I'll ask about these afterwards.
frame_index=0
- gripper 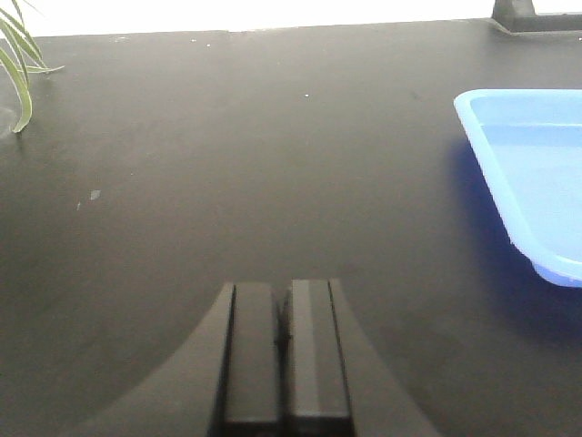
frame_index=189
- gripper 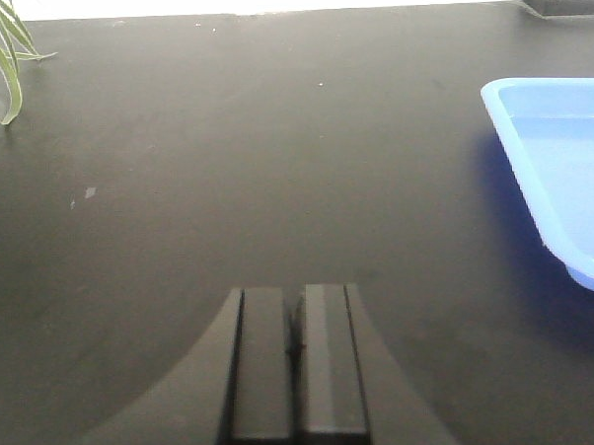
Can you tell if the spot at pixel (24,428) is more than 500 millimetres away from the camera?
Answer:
nope
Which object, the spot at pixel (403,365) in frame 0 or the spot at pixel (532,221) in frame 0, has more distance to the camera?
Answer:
the spot at pixel (532,221) in frame 0
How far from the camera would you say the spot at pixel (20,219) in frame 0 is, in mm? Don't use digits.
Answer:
three hundred sixty-four millimetres
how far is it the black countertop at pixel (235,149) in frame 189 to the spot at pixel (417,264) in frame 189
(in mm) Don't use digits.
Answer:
two hundred two millimetres
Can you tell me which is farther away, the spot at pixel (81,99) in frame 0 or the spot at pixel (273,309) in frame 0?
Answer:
the spot at pixel (81,99) in frame 0
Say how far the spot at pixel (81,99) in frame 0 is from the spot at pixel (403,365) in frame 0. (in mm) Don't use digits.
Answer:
four hundred ninety-five millimetres
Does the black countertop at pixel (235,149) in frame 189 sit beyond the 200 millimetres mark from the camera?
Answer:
yep
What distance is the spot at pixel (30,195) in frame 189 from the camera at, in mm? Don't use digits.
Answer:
three hundred eighty-six millimetres
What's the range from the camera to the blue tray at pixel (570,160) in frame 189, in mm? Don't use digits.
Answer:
three hundred eighty-seven millimetres
